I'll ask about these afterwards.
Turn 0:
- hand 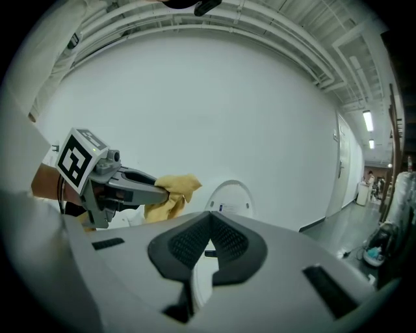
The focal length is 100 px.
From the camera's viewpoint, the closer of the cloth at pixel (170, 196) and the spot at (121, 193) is the spot at (121, 193).
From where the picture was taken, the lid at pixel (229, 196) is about 0.669 m away.
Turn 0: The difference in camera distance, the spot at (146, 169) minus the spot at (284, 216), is -0.163 m.
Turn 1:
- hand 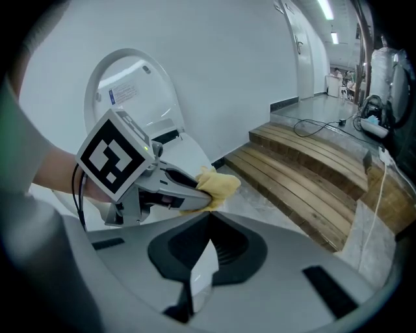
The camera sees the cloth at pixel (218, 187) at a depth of 0.163 m.
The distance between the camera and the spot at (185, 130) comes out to 0.419 m.
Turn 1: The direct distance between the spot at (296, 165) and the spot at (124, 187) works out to 0.839 m.
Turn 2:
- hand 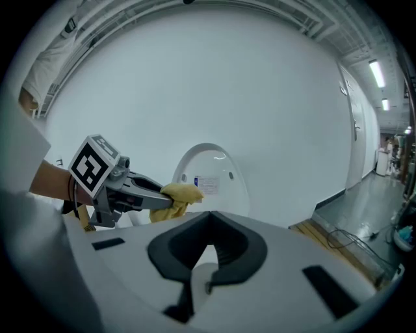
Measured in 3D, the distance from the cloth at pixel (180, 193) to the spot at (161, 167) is 0.480 m.
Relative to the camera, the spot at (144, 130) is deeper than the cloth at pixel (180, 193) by 0.370 m.
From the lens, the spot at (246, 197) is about 0.468 m away.
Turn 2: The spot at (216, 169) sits 0.543 m from the camera.
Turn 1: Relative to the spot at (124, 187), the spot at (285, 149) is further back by 0.544 m.
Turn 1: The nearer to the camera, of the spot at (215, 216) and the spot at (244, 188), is the spot at (215, 216).
